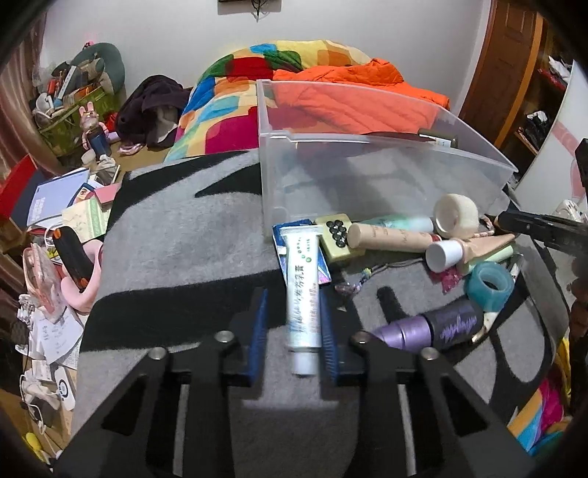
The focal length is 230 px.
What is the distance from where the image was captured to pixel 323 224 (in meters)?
0.147

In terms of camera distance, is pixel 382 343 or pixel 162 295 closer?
pixel 382 343

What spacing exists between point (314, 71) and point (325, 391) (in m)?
0.665

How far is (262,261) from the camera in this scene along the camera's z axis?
143 millimetres

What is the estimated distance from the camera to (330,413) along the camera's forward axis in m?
0.086

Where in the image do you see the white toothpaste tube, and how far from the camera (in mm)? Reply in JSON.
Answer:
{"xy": [303, 294], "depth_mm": 115}

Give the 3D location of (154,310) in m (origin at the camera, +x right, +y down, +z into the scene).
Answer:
(-0.084, 0.044, 0.112)

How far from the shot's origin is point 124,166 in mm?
628

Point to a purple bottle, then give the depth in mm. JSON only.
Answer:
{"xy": [430, 327], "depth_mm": 94}

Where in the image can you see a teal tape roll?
(489, 285)

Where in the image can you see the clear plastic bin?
(368, 177)

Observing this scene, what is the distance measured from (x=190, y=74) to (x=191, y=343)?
5.796 ft

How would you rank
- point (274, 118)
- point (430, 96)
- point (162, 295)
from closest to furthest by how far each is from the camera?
point (162, 295) < point (274, 118) < point (430, 96)

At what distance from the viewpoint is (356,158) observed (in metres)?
0.122

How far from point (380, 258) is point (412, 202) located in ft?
0.181

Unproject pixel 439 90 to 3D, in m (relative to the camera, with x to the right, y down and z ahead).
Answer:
(1.418, -1.435, 1.507)

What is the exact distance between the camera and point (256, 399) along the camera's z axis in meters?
0.090

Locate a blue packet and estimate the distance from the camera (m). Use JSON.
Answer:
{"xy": [323, 270], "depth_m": 0.133}

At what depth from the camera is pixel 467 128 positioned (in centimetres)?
19.6

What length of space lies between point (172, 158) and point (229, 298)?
39.6 centimetres

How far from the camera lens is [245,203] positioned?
169 millimetres

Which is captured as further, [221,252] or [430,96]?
[430,96]
